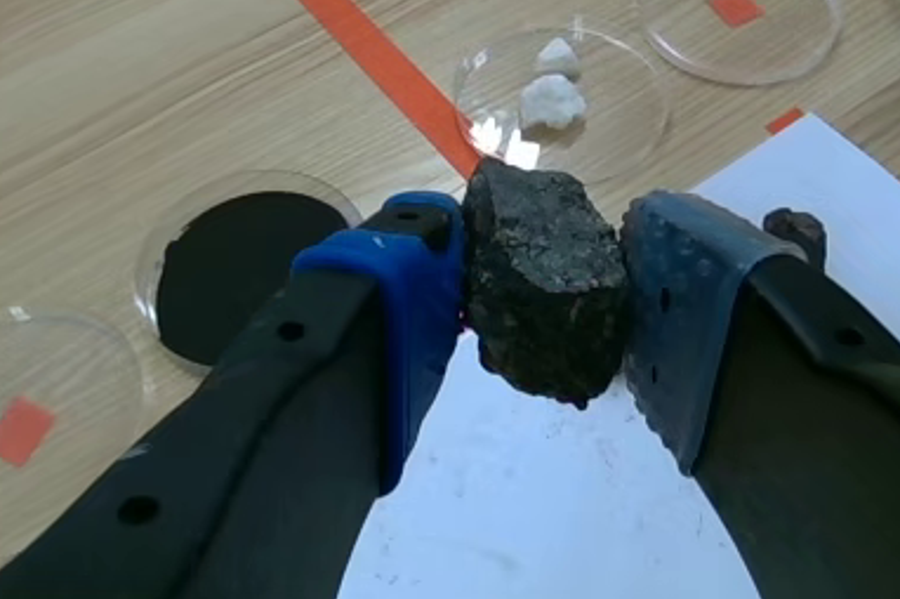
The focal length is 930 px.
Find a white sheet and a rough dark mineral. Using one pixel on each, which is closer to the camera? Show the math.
White sheet: pixel (594, 588), depth ≈ 28.4 cm
Rough dark mineral: pixel (540, 248), depth ≈ 14.6 cm
Comparison: 14.6 < 28.4
Closer to the camera: rough dark mineral
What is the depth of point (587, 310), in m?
0.140
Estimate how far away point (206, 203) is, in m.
0.374
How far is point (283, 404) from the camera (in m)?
0.092
